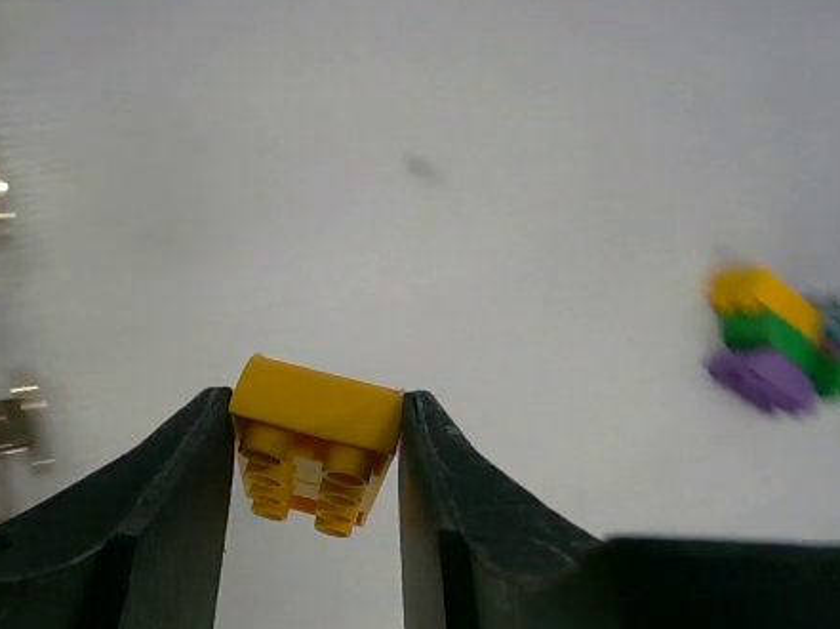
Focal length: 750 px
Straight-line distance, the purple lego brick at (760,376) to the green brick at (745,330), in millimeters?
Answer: 29
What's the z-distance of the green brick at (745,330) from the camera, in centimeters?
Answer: 43.5
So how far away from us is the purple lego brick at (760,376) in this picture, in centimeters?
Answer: 42.2
